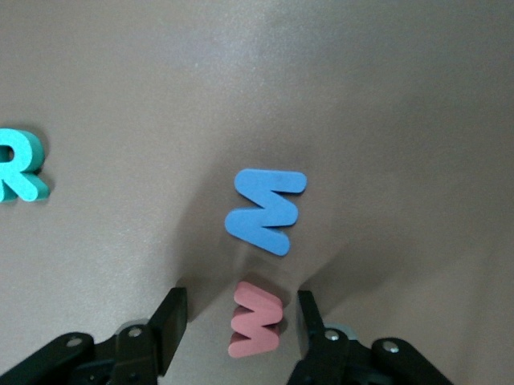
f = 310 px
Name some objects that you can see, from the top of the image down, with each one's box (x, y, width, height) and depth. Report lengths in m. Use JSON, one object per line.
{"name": "blue foam letter", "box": [0, 128, 50, 74], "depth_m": 0.140}
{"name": "blue foam letter", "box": [225, 169, 82, 87], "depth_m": 0.139}
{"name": "pink foam letter", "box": [228, 282, 55, 76], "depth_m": 0.145}

